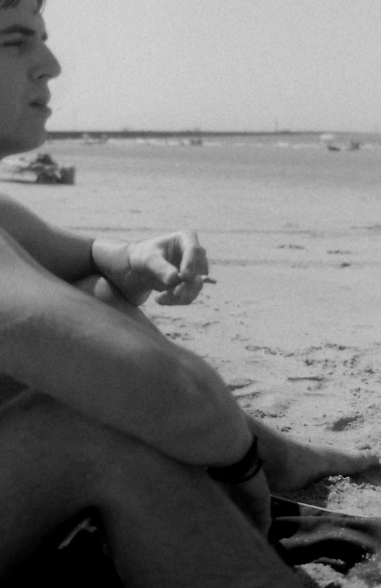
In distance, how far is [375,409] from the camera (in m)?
3.43

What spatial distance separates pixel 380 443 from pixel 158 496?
1697mm

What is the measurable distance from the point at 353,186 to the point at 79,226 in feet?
31.3

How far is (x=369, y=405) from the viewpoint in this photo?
3474 millimetres

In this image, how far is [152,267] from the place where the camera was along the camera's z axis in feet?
8.14

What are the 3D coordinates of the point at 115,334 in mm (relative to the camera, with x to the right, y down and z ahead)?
(-133, 72, 1536)

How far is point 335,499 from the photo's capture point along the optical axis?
2737 mm

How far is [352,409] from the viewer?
11.3 ft

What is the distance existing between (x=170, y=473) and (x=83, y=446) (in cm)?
17

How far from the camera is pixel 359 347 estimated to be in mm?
4451

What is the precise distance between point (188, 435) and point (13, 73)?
98 cm

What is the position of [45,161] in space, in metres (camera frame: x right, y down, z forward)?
(-2.58, -2.36, 15.20)

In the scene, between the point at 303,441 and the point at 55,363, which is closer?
the point at 55,363

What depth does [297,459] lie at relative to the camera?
2.72 metres

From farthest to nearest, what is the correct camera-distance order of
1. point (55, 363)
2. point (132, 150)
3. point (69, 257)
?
1. point (132, 150)
2. point (69, 257)
3. point (55, 363)

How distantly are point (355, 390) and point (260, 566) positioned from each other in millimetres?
2089

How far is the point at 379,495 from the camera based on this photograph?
2761 mm

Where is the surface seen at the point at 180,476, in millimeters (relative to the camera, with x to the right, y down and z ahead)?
(-19, 334, 1613)

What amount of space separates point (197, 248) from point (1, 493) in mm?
1059

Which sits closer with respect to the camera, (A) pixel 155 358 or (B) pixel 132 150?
(A) pixel 155 358

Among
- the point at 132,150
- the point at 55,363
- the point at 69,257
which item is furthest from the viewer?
the point at 132,150

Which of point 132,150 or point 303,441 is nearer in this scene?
point 303,441

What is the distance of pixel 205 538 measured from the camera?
162 cm
